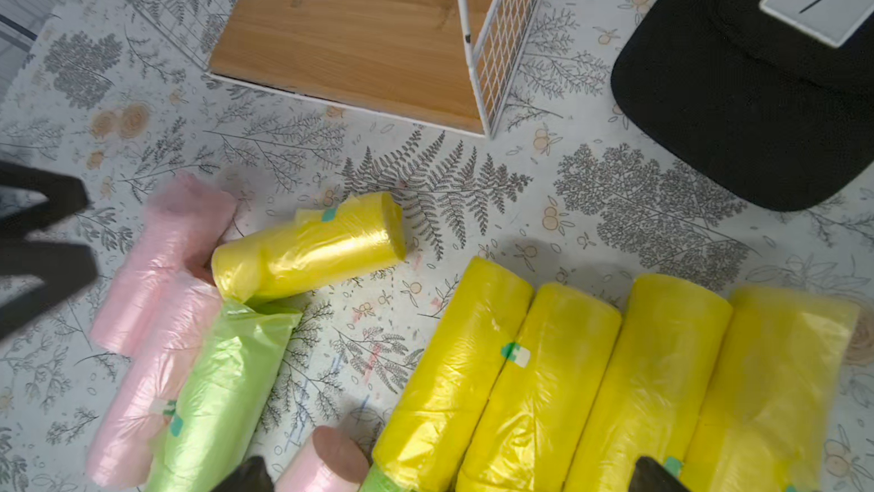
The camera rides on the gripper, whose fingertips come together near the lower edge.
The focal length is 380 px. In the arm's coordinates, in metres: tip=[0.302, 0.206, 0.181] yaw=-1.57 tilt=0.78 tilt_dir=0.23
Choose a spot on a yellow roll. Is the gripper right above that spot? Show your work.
Yellow roll: pixel (520, 452)
Where the gripper would land: (500, 427)
Gap right in the picture ≈ 0.011 m
Gap up in the picture ≈ -0.012 m
Picture right, in the arm's axes = (cos(yaw), sin(yaw)) = (cos(-1.57), sin(-1.57)) = (0.001, -1.000)
Picture up, in the arm's axes = (-sin(yaw), cos(yaw)) = (1.000, 0.001)
Move = gap right × picture right + gap up × picture up = 0.011 × (0.001, -1.000) + (-0.012) × (1.000, 0.001) = (-0.012, -0.011) m
Goal = tip + move = (0.302, 0.206) + (-0.012, -0.011) = (0.290, 0.195) m
Length of the move = √((-0.012)² + (-0.011)²) = 0.016 m
Lined up (within 0.02 m)? 0.016 < 0.02, so yes
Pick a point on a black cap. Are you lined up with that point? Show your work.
Black cap: pixel (779, 105)
Where the gripper would land: (500, 427)
Gap right in the picture ≈ 0.174 m
Gap up in the picture ≈ 0.176 m
Picture right, in the arm's axes = (cos(yaw), sin(yaw)) = (cos(-1.57), sin(-1.57)) = (0.001, -1.000)
Picture up, in the arm's axes = (-sin(yaw), cos(yaw)) = (1.000, 0.001)
Move = gap right × picture right + gap up × picture up = 0.174 × (0.001, -1.000) + 0.176 × (1.000, 0.001) = (0.176, -0.174) m
Goal = tip + move = (0.302, 0.206) + (0.176, -0.174) = (0.478, 0.032) m
Length of the move = √(0.176² + (-0.174)²) = 0.247 m
Lined up (within 0.02 m)? 0.247 ≥ 0.02, so no
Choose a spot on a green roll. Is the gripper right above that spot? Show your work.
Green roll: pixel (204, 440)
Where the gripper would land: (500, 427)
Gap right in the picture ≈ -0.193 m
Gap up in the picture ≈ -0.015 m
Picture right, in the arm's axes = (cos(yaw), sin(yaw)) = (cos(-1.57), sin(-1.57)) = (0.001, -1.000)
Picture up, in the arm's axes = (-sin(yaw), cos(yaw)) = (1.000, 0.001)
Move = gap right × picture right + gap up × picture up = -0.193 × (0.001, -1.000) + (-0.015) × (1.000, 0.001) = (-0.015, 0.193) m
Goal = tip + move = (0.302, 0.206) + (-0.015, 0.193) = (0.287, 0.399) m
Length of the move = √((-0.015)² + 0.193²) = 0.194 m
Lined up (within 0.02 m)? 0.194 ≥ 0.02, so no
